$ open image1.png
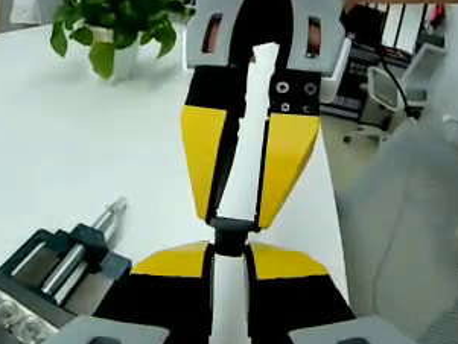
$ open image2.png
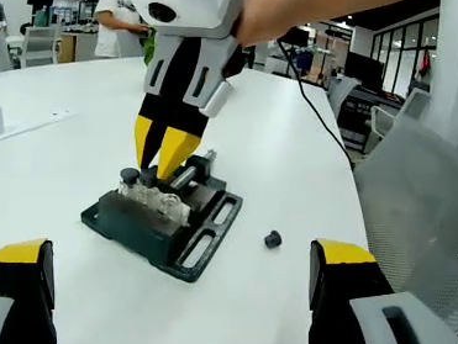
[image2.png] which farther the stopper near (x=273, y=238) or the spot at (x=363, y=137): the spot at (x=363, y=137)
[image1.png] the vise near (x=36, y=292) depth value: 20.0 centimetres
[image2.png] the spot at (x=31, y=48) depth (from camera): 216.8 centimetres
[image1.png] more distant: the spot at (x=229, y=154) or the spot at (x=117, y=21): the spot at (x=117, y=21)
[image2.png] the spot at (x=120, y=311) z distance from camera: 17.5 centimetres
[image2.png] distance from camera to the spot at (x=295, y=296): 23.1 centimetres
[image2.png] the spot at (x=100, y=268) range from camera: 20.4 centimetres
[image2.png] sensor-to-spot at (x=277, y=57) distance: 479.6 centimetres
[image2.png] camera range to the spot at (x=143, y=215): 22.0 centimetres
